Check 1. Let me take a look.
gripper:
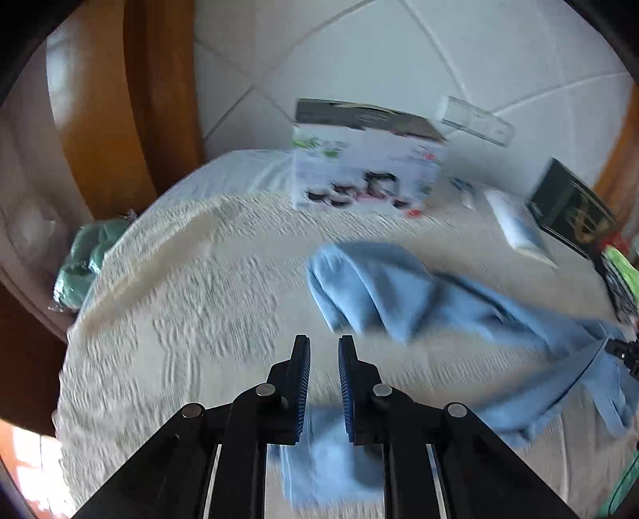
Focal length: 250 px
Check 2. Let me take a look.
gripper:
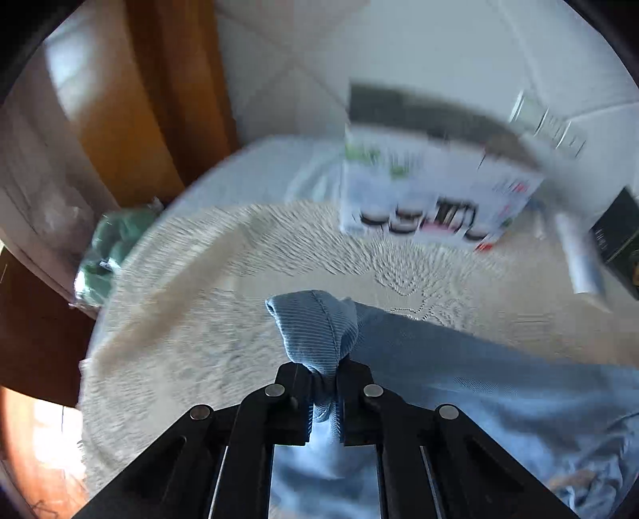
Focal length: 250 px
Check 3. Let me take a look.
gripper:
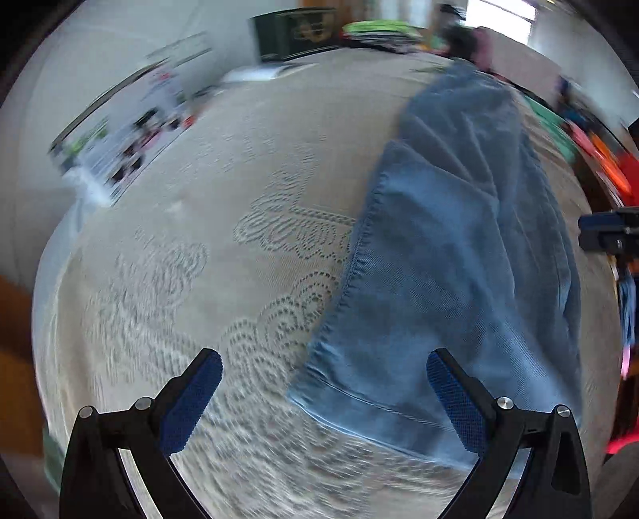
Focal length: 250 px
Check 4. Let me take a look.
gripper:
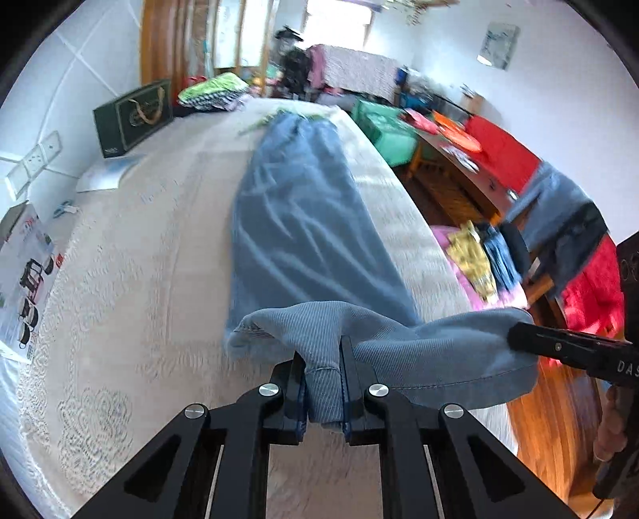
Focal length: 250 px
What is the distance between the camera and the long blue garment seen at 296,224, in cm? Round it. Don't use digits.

thirty-five centimetres

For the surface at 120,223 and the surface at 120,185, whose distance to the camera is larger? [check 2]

the surface at 120,185

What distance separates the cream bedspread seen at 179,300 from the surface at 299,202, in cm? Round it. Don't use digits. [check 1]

twenty-two centimetres

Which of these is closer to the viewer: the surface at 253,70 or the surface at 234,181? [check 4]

the surface at 234,181

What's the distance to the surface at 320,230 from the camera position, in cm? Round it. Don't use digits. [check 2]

twenty-five centimetres

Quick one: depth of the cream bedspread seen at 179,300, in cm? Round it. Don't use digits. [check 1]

twenty-five centimetres

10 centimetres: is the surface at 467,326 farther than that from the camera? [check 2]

yes

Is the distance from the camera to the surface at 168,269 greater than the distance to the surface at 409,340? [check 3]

yes

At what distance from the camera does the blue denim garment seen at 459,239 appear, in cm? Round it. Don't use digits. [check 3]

seventeen centimetres

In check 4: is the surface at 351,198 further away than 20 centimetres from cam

yes

